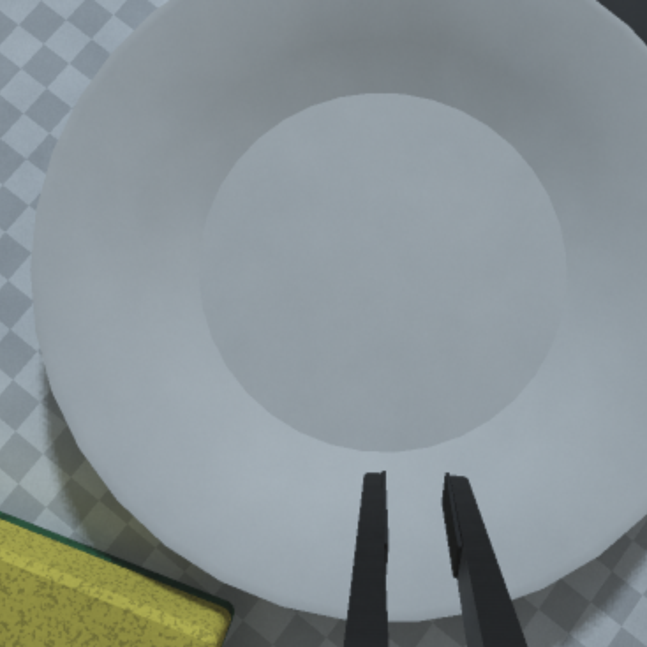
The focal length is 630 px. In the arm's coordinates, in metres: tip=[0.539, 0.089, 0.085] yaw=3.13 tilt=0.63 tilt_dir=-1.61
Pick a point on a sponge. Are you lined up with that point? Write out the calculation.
Sponge: at (36, 602)
Going straight down, the gripper lands at: (376, 455)
Error right in the image: about -0.089 m
Error up in the image: about -0.038 m
Image right, in the arm's axes = (cos(yaw), sin(yaw)) = (cos(3.13), sin(3.13)) = (-1.000, 0.012)
Image up, in the arm's axes = (-sin(yaw), cos(yaw)) = (-0.012, -1.000)
Move = error right * image right + error up * image up = -0.089 * (-1.000, 0.012) + (-0.038) * (-0.012, -1.000) = (0.089, 0.037) m
Target = tip + move = (0.539, 0.089) + (0.089, 0.037) = (0.628, 0.126) m
Length of the move = sqrt(0.089^2 + 0.037^2) = 0.096 m
Lined up (within 0.02 m)? 0.096 >= 0.02, so no
